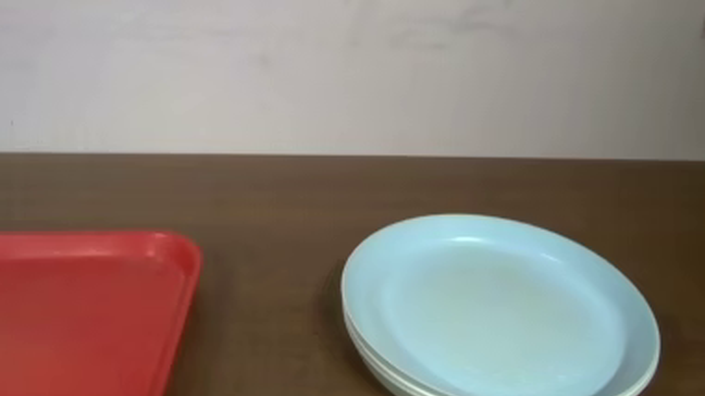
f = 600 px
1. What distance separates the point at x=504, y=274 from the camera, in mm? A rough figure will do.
418 millimetres
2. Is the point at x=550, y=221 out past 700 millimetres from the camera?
no
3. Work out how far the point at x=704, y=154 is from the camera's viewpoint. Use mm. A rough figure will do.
628 millimetres
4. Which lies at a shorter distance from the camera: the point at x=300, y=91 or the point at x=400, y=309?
the point at x=400, y=309
